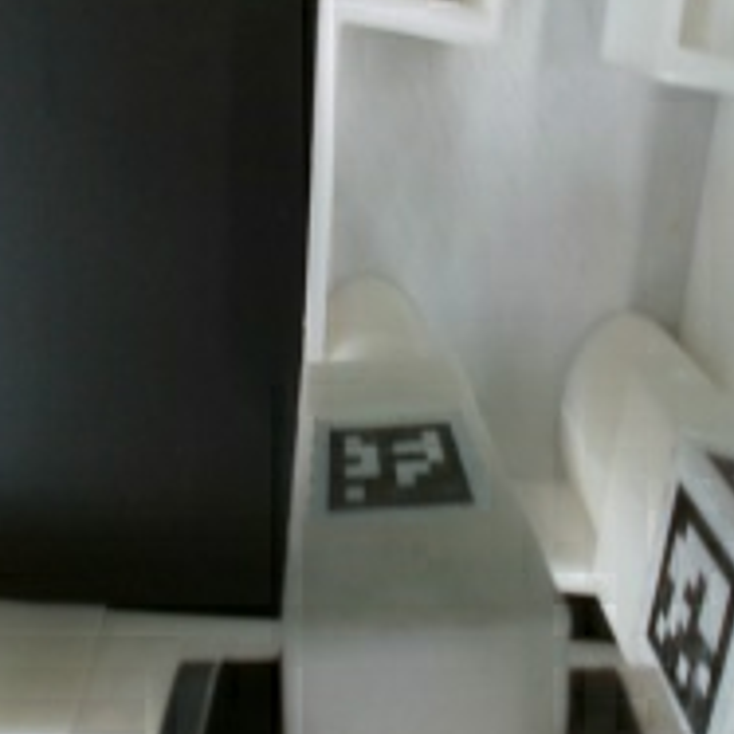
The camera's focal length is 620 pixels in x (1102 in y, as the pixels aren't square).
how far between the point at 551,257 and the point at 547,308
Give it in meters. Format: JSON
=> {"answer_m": 0.008}
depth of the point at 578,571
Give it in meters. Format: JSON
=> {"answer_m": 0.143}
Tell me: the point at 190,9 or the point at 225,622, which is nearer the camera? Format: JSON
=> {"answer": "point at 190,9"}
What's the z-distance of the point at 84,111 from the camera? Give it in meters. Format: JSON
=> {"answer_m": 0.142}
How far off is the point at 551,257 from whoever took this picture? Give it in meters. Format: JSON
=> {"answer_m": 0.155}
